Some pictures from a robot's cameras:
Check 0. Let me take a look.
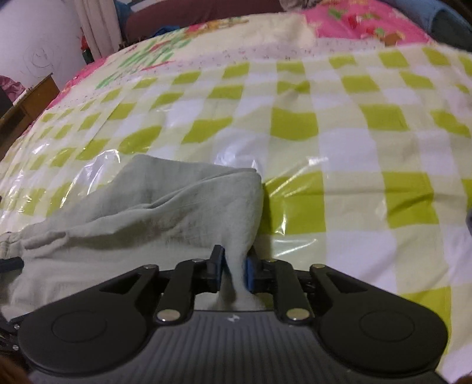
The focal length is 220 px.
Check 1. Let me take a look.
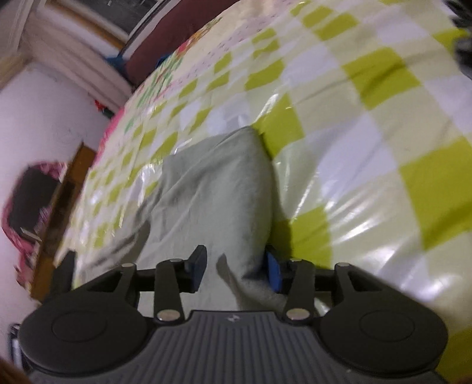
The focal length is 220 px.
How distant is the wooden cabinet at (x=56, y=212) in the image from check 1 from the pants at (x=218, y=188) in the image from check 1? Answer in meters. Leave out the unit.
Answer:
1.847
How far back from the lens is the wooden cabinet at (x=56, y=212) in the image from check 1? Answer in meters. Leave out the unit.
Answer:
1.344
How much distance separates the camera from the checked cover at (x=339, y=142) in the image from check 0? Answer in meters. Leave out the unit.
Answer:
0.188
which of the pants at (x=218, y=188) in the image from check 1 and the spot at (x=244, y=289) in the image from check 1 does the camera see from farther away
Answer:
pants at (x=218, y=188) in the image from check 1
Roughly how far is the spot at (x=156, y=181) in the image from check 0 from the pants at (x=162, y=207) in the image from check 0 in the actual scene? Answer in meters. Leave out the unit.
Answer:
0.027
